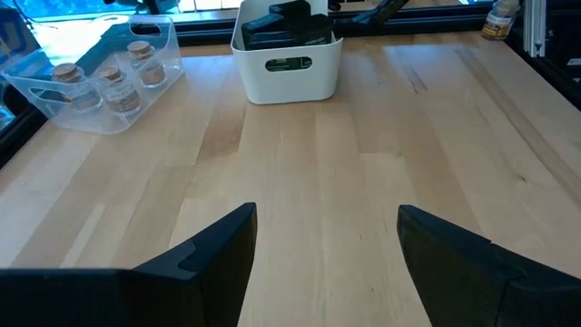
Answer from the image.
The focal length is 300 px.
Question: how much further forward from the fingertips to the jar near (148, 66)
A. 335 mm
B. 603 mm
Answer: A. 335 mm

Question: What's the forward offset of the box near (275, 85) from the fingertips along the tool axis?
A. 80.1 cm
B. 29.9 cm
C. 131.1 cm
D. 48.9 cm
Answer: B. 29.9 cm

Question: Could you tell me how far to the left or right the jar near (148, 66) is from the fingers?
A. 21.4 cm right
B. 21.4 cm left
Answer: B. 21.4 cm left

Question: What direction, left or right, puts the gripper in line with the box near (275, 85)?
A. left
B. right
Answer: A. left

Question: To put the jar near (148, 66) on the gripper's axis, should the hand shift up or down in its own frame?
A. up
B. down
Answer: A. up

